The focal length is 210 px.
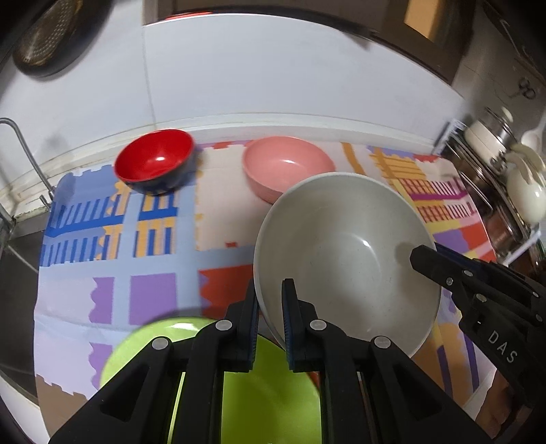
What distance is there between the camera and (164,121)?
0.288 meters

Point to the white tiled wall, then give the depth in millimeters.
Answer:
[273, 85], 284 millimeters

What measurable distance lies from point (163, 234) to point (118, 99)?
9.61 inches

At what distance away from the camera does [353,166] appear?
1.188 ft

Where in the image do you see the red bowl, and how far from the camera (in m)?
[153, 160], 0.276 m

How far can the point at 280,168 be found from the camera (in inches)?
11.98

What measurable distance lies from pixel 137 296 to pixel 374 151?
1.641 ft

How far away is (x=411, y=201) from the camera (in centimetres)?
33.8

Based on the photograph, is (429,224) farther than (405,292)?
Yes

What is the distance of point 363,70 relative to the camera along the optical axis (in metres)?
0.270

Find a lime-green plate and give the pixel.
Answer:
(141, 343)

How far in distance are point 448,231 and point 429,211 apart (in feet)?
0.201

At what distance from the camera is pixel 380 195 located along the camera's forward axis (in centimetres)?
13.2

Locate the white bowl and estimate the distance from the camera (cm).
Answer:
(341, 259), 15.0 cm

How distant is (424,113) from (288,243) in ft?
1.744

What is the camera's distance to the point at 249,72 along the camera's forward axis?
25.7 cm

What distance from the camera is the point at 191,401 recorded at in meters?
0.040

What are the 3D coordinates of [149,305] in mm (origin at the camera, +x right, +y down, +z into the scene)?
(-131, 79, 191)

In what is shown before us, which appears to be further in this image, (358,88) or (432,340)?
(358,88)

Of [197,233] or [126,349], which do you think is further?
[197,233]

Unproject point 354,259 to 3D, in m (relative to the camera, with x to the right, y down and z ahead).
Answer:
(0.063, 0.021, 0.150)
